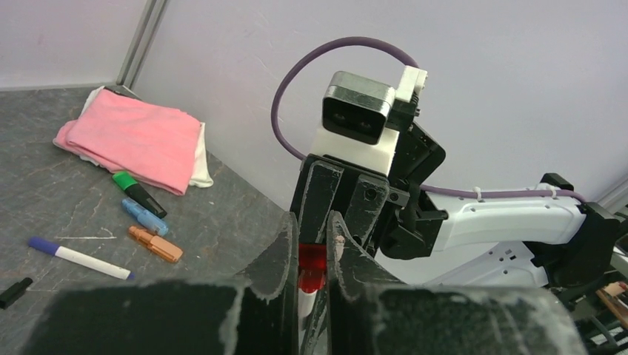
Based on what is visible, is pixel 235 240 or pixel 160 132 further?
pixel 160 132

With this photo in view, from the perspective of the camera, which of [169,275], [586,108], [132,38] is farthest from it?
[132,38]

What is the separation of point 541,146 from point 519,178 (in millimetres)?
75

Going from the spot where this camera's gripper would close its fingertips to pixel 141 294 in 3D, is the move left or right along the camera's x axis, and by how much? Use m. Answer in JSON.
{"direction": "left", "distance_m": 0.017}

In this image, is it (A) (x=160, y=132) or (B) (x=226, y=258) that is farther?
(A) (x=160, y=132)

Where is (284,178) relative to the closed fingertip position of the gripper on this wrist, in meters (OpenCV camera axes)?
(-0.083, -0.018, 0.645)

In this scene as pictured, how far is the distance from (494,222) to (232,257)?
41.5 centimetres

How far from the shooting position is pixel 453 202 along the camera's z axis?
0.355 meters

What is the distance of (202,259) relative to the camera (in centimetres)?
52.0

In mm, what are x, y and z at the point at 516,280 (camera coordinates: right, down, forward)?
(258, 134, 415)

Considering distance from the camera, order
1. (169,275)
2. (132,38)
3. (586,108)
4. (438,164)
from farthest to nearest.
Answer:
(132,38) > (586,108) > (169,275) > (438,164)

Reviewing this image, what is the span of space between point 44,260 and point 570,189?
2.137ft

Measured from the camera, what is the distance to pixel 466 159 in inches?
26.54

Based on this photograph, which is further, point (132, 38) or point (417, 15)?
point (132, 38)

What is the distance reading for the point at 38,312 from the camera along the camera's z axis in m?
0.340

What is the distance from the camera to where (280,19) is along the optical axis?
0.679 metres

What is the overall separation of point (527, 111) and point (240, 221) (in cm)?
60.6

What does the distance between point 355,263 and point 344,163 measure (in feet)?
0.488

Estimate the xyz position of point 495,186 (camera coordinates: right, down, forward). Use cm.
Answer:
(37.5, 1.6, 67.5)

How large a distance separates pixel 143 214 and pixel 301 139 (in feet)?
1.241

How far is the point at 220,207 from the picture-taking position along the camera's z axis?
64.3 cm

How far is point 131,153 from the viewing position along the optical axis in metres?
0.560

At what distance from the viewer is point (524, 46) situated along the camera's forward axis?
58.3cm

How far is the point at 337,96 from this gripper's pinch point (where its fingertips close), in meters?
0.083

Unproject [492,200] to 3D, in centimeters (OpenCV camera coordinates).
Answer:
(20.0, 2.5, 36.7)

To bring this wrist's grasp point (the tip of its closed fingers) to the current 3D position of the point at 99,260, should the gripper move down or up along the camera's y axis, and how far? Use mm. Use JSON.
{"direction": "down", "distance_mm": 87}

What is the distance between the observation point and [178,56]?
75.9cm
